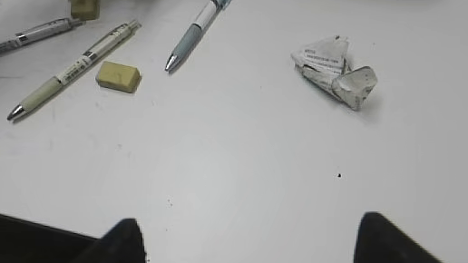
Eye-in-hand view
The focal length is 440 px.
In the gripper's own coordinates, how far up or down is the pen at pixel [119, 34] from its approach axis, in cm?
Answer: up by 0.4 cm
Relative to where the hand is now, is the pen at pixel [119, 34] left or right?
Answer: left
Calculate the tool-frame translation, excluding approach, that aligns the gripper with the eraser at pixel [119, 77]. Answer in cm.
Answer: left by 10.9 cm; down by 2.6 cm
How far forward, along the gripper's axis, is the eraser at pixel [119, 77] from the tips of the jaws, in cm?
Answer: approximately 28.7 cm
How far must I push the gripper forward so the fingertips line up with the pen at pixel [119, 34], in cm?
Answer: approximately 33.1 cm
